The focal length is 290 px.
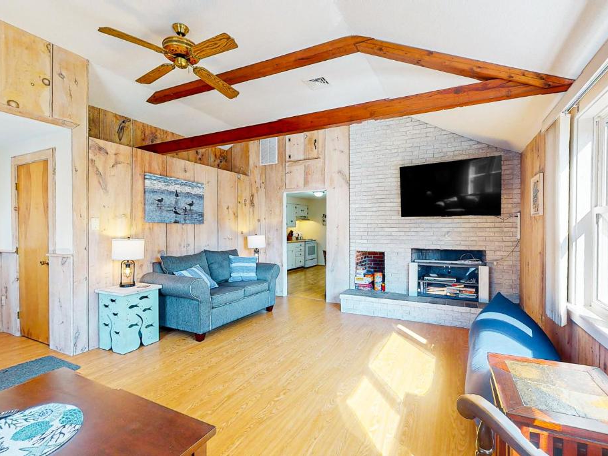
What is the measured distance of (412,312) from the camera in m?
4.01

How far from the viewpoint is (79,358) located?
300 cm

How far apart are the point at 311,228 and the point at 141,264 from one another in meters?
6.55

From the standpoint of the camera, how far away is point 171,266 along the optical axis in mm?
3880

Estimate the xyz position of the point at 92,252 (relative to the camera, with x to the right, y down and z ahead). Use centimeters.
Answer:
(-227, 27, 328)

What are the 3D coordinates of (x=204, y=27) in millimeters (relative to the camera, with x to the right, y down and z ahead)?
(-821, -1665, 2488)

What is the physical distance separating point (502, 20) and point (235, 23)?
194 cm

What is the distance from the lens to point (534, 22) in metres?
1.58

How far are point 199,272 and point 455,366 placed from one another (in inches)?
125

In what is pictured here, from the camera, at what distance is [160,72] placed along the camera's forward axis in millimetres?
2481

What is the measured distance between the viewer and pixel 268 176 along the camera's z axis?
18.5 feet

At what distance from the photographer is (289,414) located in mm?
2037

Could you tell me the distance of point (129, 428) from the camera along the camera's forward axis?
114 cm

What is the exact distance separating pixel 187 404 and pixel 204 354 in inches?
34.6

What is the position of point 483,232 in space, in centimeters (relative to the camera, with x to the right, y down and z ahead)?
(252, 6, 400)

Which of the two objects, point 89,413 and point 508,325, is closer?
point 89,413

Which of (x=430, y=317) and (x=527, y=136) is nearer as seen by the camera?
(x=527, y=136)

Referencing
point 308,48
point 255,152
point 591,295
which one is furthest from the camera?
point 255,152

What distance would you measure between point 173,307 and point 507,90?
3976 mm

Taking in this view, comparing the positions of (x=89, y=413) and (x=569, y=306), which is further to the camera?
(x=569, y=306)

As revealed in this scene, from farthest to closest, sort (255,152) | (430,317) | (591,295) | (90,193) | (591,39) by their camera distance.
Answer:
(255,152) → (430,317) → (90,193) → (591,295) → (591,39)

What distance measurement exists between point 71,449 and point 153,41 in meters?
3.04

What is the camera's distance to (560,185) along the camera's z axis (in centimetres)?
195
